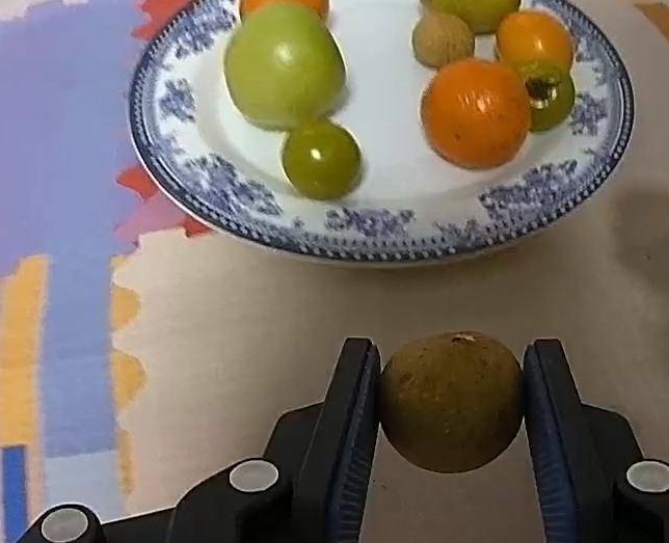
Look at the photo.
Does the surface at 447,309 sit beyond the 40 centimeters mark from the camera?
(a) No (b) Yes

(a)

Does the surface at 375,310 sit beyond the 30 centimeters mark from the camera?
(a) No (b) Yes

(a)

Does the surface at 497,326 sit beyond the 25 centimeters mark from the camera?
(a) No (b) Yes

(a)

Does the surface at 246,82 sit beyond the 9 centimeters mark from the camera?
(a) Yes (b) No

(a)

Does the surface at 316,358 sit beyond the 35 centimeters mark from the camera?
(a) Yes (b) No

(b)

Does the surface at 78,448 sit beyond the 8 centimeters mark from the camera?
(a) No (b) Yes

(b)

